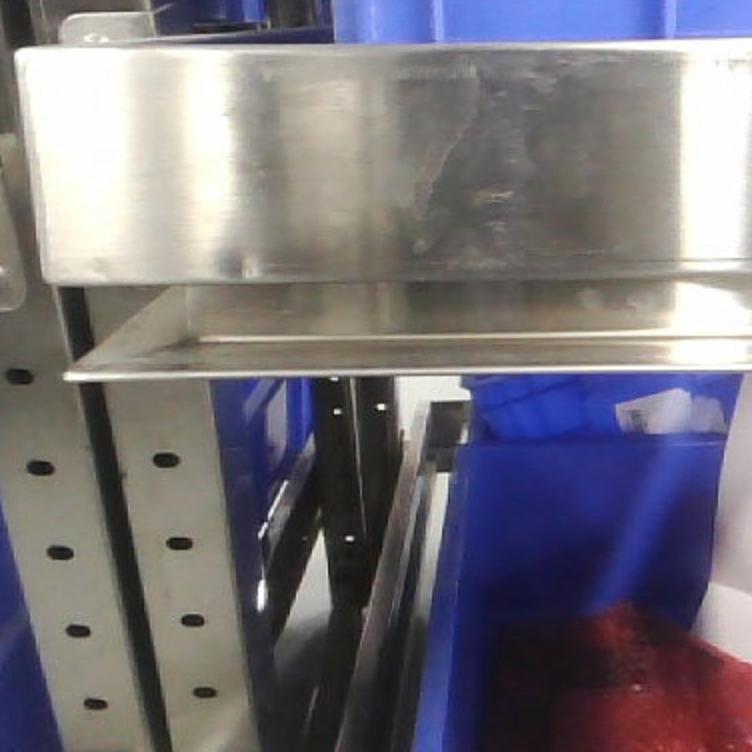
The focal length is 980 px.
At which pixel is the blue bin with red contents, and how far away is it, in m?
(515, 531), 0.920 m
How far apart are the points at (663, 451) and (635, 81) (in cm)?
66.0
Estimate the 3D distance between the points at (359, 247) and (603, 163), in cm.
7.6
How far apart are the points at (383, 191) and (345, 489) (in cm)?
105.4
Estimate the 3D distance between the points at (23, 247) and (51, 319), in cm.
3.5
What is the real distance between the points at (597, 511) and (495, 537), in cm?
9.9
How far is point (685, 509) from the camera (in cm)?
90.9
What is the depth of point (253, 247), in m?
0.291
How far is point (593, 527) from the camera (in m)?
0.916
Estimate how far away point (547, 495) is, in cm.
91.2
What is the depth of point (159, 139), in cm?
28.3
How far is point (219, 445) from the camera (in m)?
0.478
